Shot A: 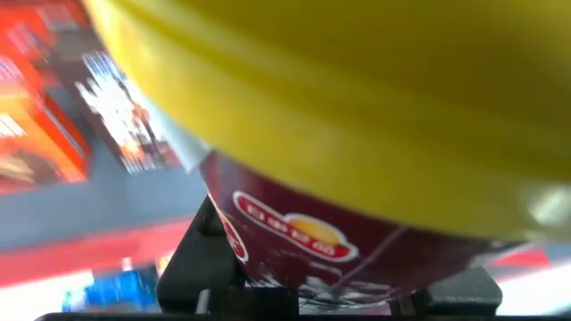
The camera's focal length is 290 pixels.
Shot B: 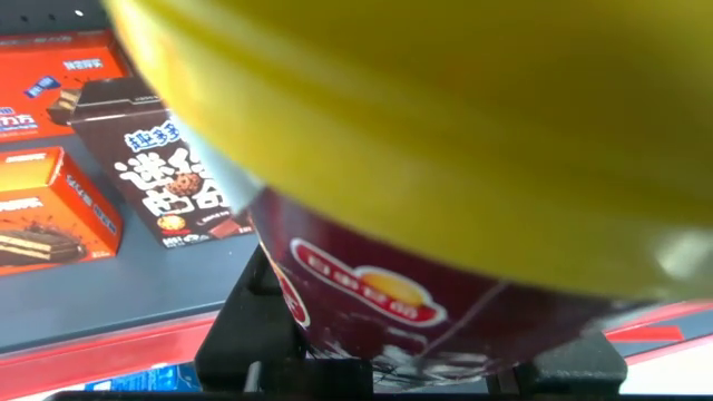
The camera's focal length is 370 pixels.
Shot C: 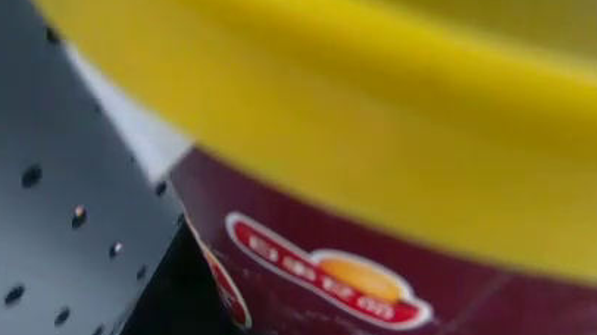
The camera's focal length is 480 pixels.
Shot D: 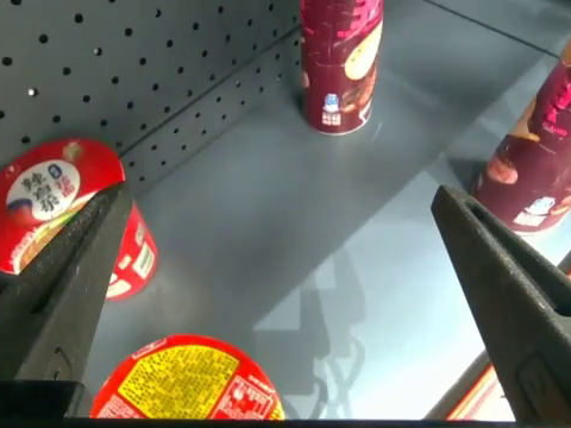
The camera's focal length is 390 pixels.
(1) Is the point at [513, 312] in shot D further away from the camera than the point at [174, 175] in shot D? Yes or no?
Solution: No
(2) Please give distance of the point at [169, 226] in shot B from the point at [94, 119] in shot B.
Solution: Around 112 millimeters, point to point.
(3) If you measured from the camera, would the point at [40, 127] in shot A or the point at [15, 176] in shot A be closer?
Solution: The point at [40, 127] in shot A.
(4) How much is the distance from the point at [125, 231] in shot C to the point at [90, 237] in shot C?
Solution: About 15 millimeters apart.
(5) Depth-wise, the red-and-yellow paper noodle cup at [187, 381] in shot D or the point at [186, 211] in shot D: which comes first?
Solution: The red-and-yellow paper noodle cup at [187, 381] in shot D, I think.
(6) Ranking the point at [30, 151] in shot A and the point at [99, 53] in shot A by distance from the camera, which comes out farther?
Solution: I'd go with the point at [30, 151] in shot A.
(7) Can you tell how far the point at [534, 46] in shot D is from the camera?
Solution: About 422 millimeters.
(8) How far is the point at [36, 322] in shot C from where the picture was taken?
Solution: Around 134 millimeters.
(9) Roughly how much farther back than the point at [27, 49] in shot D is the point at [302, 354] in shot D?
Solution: 63 millimeters, approximately.
